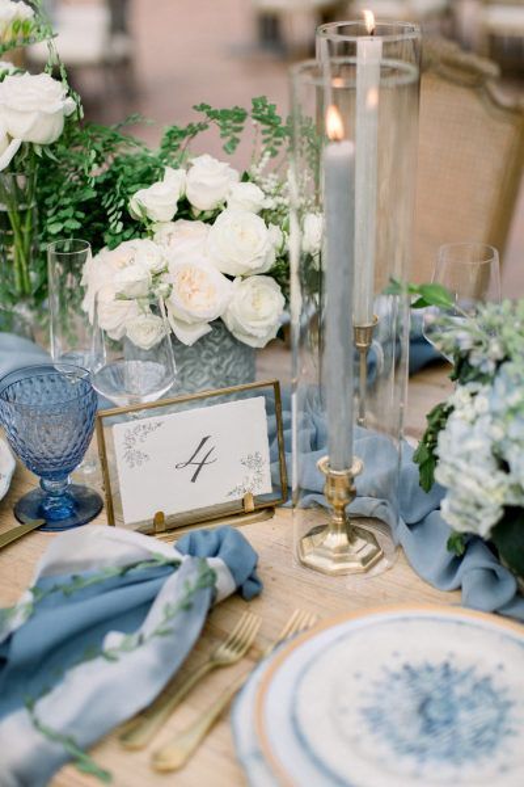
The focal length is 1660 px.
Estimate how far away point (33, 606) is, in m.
1.254
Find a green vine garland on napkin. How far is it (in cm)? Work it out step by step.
Pixel: (113, 651)
Edge pixels: (47, 737), (160, 556)
Size in pixels = √((160 - 47)² + (737 - 556)²) = 213 px
Physical size ≈ 15.6 cm
Depth = focal length · physical size / size in pixels = 1660 · 15.6 / 213 = 121.6 cm
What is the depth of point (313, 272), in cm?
131.0
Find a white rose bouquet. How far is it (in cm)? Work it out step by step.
Pixel: (202, 247)
Edge pixels: (121, 336), (283, 131)
Size in pixels = √((283 - 121)² + (336 - 131)²) = 261 px
Physical size ≈ 23.7 cm
Depth = focal length · physical size / size in pixels = 1660 · 23.7 / 261 = 150.7 cm
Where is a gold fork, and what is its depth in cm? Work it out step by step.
Pixel: (216, 708)
Edge pixels: (159, 770), (308, 613)
Size in pixels = √((308 - 159)² + (770 - 613)²) = 216 px
Physical size ≈ 15.3 cm
Depth = focal length · physical size / size in pixels = 1660 · 15.3 / 216 = 117.6 cm
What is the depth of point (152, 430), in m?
1.388
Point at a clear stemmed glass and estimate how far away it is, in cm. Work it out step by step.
Pixel: (74, 319)
Edge pixels: (63, 240), (89, 479)
Size in pixels = √((89 - 63)² + (479 - 240)²) = 240 px
Physical size ≈ 22.5 cm
Depth = focal length · physical size / size in pixels = 1660 · 22.5 / 240 = 155.6 cm
